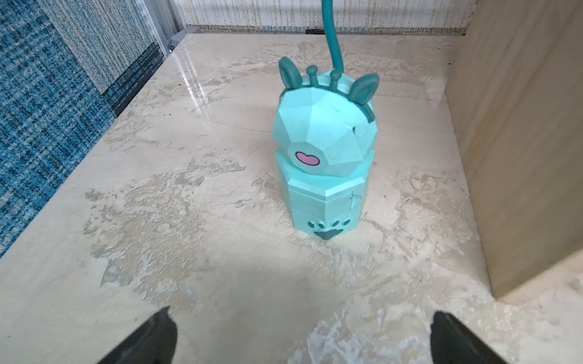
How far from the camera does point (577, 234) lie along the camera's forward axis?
3.89 inches

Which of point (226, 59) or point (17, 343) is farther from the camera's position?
point (226, 59)

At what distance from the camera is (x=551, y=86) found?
0.388 ft

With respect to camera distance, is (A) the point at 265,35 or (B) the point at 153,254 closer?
(B) the point at 153,254

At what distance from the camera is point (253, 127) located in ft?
0.882

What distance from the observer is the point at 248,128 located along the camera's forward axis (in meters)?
0.268

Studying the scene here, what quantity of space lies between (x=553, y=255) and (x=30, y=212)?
41.4cm

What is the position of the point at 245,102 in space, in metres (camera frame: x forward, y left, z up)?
(0.294, 0.050, 0.082)

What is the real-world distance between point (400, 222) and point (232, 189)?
133 millimetres

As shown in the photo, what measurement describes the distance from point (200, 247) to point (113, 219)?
3.13 inches

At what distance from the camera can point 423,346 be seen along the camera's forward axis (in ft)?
0.471

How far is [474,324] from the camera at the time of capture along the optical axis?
146 millimetres

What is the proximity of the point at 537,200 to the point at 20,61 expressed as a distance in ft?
1.365

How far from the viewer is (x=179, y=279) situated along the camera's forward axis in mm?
182

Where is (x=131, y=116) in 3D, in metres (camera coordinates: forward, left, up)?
(0.298, 0.172, 0.067)

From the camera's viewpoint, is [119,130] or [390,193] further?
[119,130]

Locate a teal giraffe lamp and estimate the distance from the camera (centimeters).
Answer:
(323, 148), 13.1 centimeters

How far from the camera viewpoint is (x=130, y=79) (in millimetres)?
391
